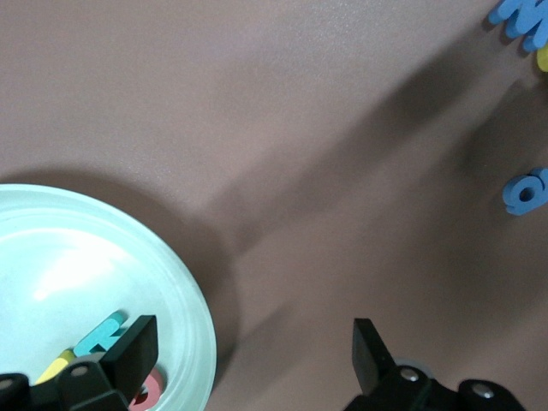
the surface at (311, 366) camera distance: 23.7 cm.
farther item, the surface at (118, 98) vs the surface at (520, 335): The surface at (520, 335).
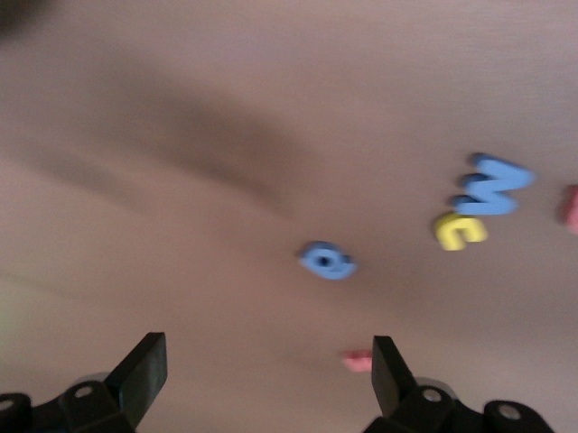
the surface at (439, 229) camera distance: 22.9 cm.
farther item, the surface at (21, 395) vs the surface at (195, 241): The surface at (195, 241).
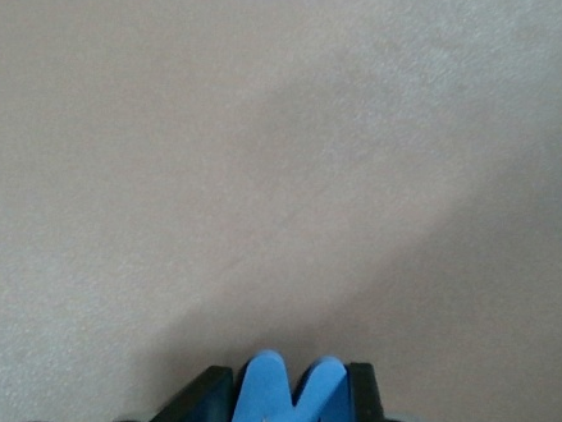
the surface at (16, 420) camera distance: 15.6 cm.
